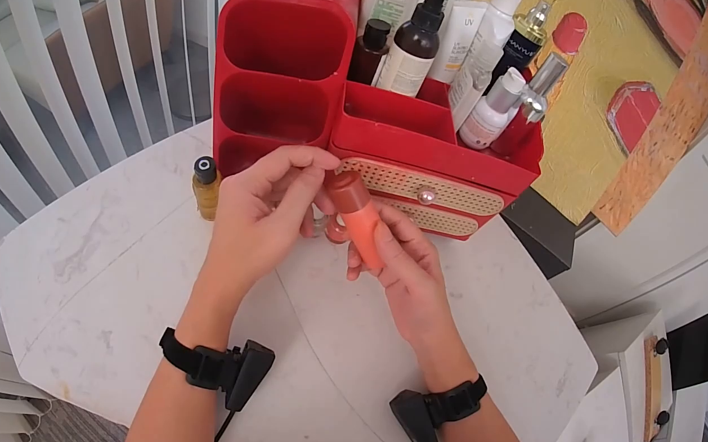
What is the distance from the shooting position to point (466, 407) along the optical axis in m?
0.303

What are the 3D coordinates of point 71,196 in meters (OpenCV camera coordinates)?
(-0.378, -0.042, 0.351)

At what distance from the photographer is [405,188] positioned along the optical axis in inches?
14.22

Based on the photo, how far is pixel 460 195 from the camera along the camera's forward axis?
1.188ft

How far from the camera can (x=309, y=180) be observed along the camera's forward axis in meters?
0.275

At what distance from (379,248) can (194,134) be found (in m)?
0.322

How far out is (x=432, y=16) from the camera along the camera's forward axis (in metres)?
0.254

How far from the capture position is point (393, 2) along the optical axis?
0.298 meters

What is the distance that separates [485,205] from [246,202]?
26.0 centimetres

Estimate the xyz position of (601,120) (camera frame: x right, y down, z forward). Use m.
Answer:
(0.589, -0.247, 0.636)

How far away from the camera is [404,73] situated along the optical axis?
0.302 m

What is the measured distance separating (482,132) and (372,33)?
0.497 feet

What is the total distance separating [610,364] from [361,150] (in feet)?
3.343

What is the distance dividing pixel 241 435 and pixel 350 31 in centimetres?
40.6

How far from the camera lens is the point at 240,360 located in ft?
0.932

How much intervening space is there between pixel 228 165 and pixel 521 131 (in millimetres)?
339

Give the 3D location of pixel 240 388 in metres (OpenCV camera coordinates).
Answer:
(-0.104, 0.156, 0.281)

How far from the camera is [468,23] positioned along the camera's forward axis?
0.296 meters
